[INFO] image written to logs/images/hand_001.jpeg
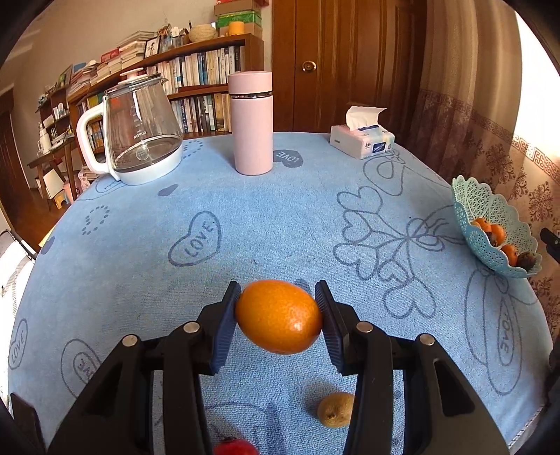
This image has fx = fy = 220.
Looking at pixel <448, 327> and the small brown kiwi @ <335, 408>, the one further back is pixel <448, 327>.
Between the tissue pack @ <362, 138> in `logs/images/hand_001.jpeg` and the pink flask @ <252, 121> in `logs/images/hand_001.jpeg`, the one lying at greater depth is the tissue pack.
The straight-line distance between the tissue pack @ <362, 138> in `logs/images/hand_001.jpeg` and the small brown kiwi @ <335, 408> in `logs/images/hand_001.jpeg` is 410 millimetres.
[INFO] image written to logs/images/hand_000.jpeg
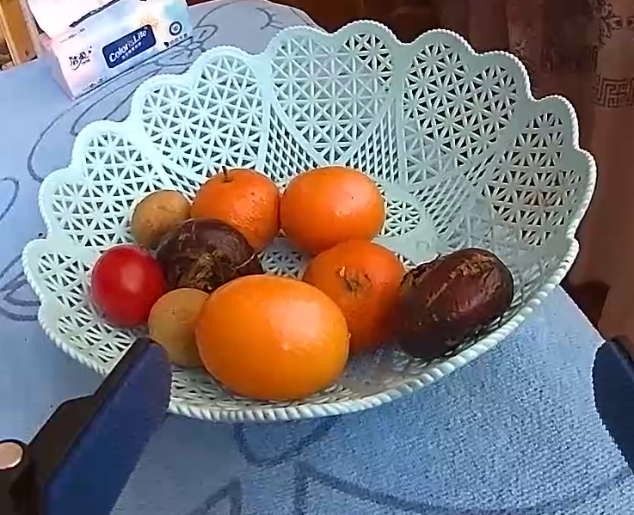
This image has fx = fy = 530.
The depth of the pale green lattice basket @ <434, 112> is 242 millimetres.
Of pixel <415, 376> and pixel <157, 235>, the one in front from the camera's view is pixel <415, 376>.
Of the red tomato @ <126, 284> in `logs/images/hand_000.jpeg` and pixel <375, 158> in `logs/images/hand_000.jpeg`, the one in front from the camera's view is the red tomato @ <126, 284> in `logs/images/hand_000.jpeg`.
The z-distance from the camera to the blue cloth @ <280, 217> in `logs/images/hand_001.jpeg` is 255 millimetres.
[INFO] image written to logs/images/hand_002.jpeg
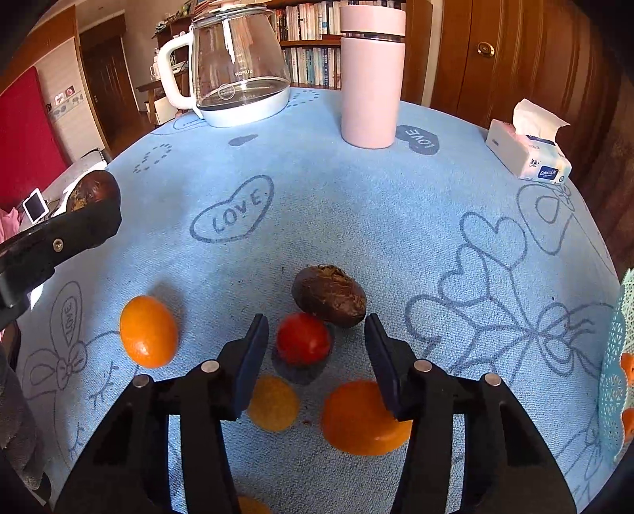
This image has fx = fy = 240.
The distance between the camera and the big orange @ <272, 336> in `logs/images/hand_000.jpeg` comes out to 141 millimetres.
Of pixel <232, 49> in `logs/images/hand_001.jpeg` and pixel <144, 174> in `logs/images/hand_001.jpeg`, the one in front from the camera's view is pixel <144, 174> in `logs/images/hand_001.jpeg`.
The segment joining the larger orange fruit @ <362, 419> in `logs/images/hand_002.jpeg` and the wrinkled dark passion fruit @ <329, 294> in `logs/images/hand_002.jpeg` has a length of 57 millimetres.
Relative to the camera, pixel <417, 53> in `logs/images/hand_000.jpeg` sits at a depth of 243 millimetres.
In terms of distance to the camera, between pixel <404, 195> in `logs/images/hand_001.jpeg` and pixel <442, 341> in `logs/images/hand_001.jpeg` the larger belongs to pixel <404, 195> in `logs/images/hand_001.jpeg`.
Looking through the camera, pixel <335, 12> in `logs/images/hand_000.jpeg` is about 1117 millimetres away.
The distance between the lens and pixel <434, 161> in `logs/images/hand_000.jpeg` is 239 millimetres.
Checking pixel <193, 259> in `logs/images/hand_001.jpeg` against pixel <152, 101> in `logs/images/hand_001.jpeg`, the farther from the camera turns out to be pixel <152, 101> in `logs/images/hand_001.jpeg`.
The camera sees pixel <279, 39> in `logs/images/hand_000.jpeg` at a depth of 262 millimetres.
